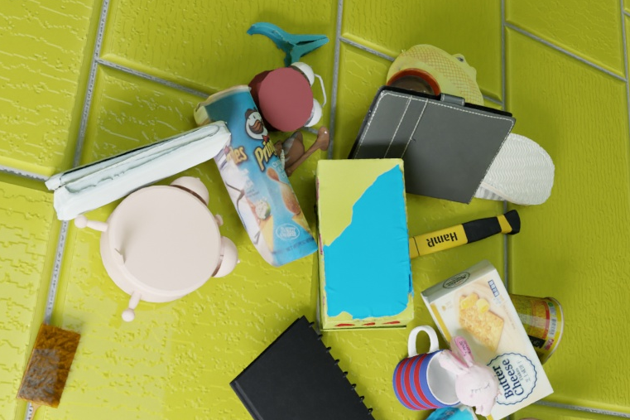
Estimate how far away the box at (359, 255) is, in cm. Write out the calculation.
Edge pixels: (361, 160), (368, 328)
Real size ≈ 22.2 cm
Apparent size = √((368 − 361)² + (328 − 160)²) = 168 px
Focal length ≈ 760 px
Distance = focal length × real size ÷ apparent size = 760 × 22.2 ÷ 168 = 100.4 cm
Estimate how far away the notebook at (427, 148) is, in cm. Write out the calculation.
Edge pixels: (361, 123), (492, 163)
Real size ≈ 19.1 cm
Apparent size = √((492 − 361)² + (163 − 123)²) = 137 px
Distance = focal length × real size ÷ apparent size = 760 × 19.1 ÷ 137 = 106.0 cm
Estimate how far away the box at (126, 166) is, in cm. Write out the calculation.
Edge pixels: (52, 201), (231, 135)
Real size ≈ 21.6 cm
Apparent size = √((231 − 52)² + (201 − 135)²) = 191 px
Distance = focal length × real size ÷ apparent size = 760 × 21.6 ÷ 191 = 85.9 cm
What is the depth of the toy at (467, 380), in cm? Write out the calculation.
Edge pixels: (442, 350), (492, 407)
Real size ≈ 9.9 cm
Apparent size = √((492 − 442)² + (407 − 350)²) = 76 px
Distance = focal length × real size ÷ apparent size = 760 × 9.9 ÷ 76 = 99.0 cm
